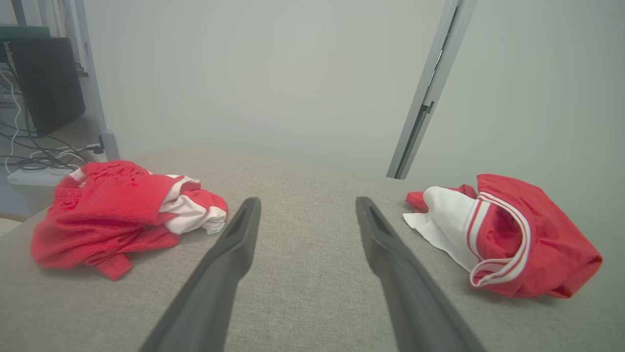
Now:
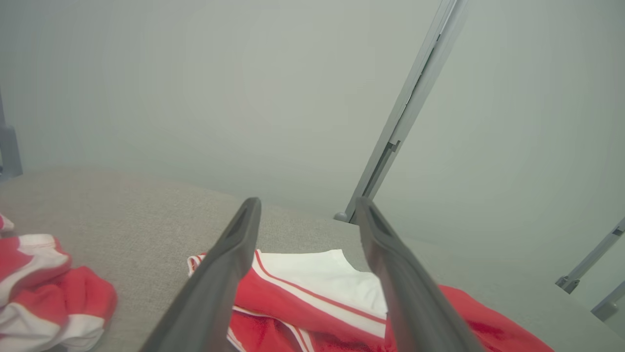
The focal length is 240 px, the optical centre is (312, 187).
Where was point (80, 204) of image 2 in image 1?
[188, 165]
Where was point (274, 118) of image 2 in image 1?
[313, 97]
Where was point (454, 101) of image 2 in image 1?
[486, 55]
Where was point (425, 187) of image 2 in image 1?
[464, 145]
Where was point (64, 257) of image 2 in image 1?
[197, 180]
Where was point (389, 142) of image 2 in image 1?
[423, 104]
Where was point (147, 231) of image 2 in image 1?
[235, 178]
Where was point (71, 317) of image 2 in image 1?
[210, 207]
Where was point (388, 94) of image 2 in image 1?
[417, 58]
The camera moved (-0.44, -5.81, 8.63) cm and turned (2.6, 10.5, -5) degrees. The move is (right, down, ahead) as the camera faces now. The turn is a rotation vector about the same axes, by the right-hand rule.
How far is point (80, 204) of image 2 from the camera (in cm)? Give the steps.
Same point in image 1: (188, 165)
Lens distortion: too large to triangulate
Depth ≈ 25.9 cm
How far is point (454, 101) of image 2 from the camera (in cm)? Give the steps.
Same point in image 1: (486, 55)
Lens distortion: too large to triangulate
Depth ≈ 61.8 cm
